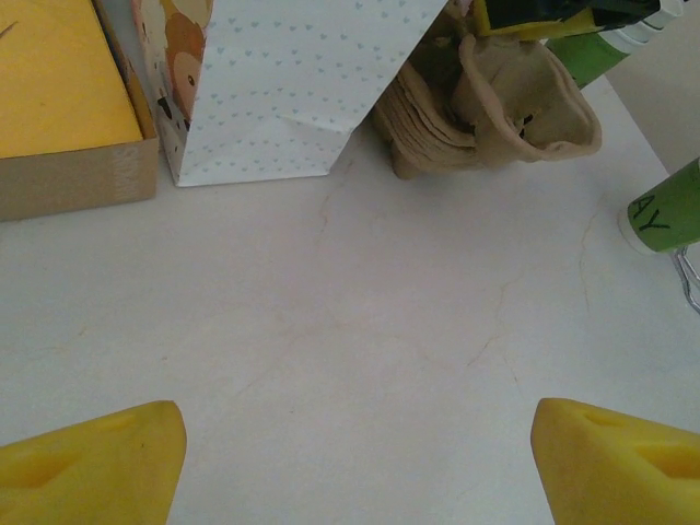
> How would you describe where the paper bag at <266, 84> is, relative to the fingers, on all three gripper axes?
Left 47 millimetres; up 58 millimetres; forward 172 millimetres
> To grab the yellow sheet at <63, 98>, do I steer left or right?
Left
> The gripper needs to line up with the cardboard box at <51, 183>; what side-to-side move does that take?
Left 152 millimetres
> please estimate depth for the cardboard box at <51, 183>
213 millimetres
